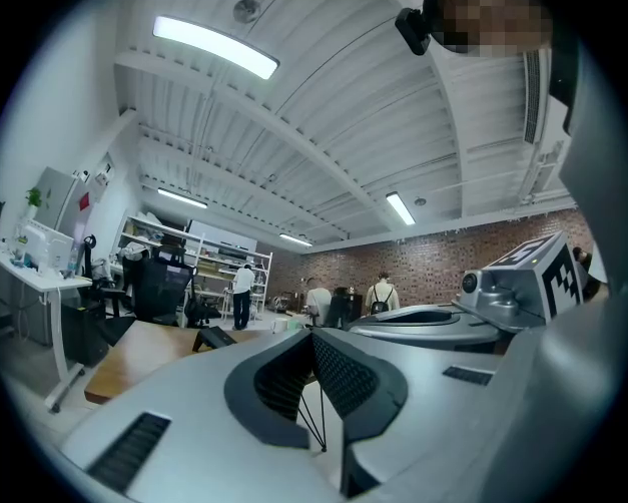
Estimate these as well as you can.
Identify the one closer to the camera: pixel column 298, row 117 or pixel column 423, row 288.
Options: pixel column 423, row 288 | pixel column 298, row 117
-> pixel column 298, row 117
whats closer to the camera pixel column 332, row 122 or pixel column 362, row 215
Options: pixel column 332, row 122 | pixel column 362, row 215
-> pixel column 332, row 122
From the camera's viewpoint, is pixel column 455, row 229 closer in than pixel column 268, row 141?
Options: No | Yes
-> No
Range to pixel column 324, row 210?
Options: 3.6 metres | 5.8 metres
-> 3.6 metres
how far is pixel column 455, row 229 from pixel column 362, row 215 in real life
Options: 2.2 metres | 1.2 metres
-> 2.2 metres
Pixel column 423, row 288 and pixel column 324, row 210: distance?
Options: 2.9 metres | 1.5 metres
-> 2.9 metres
what is distance between pixel column 268, row 141 and pixel column 298, row 117
Options: 0.6 metres | 1.0 metres | 1.6 metres | 2.6 metres
-> 0.6 metres
